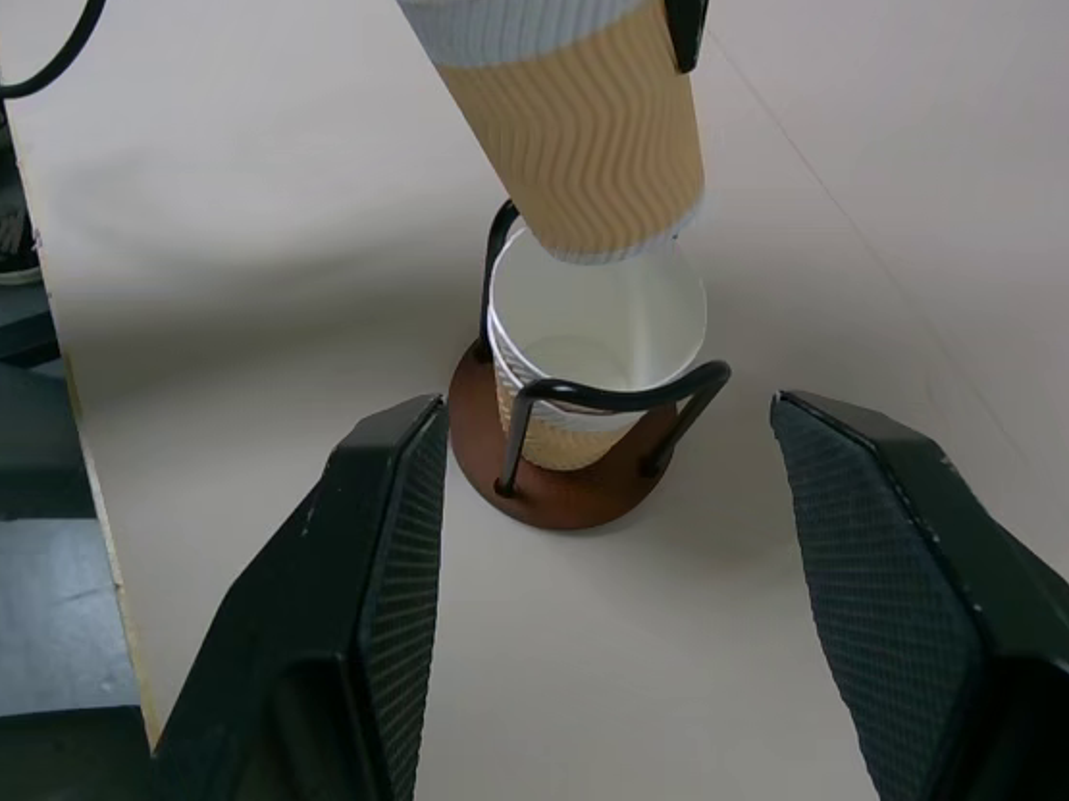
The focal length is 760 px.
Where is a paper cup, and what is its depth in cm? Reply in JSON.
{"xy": [534, 12], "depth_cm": 15.2}
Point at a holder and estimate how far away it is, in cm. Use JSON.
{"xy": [544, 497], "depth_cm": 31.6}
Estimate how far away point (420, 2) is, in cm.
15.8
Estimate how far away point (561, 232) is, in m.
0.202
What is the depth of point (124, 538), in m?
0.320
